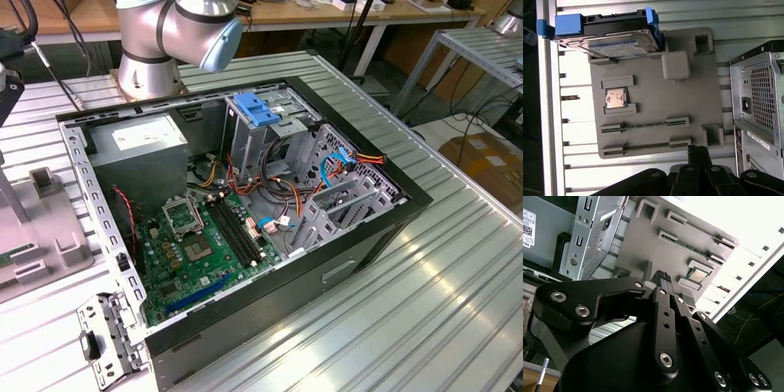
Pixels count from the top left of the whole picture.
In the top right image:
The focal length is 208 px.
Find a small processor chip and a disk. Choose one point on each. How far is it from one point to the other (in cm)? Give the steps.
Small processor chip: at (614, 98), depth ≈ 34.6 cm
Disk: at (616, 42), depth ≈ 23.9 cm
Offset in the image plane ≈ 8.3 cm
Depth offset = 34.6 - 23.9 = 10.7 cm
Distance = sqrt(offset in the image plane^2 + depth offset^2) = sqrt(8.3^2 + 10.7^2) = 13.5 cm
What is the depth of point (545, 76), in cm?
36.1
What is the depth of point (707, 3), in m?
0.370
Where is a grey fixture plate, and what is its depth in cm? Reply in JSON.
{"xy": [655, 100], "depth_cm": 35.5}
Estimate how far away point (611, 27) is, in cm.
21.1
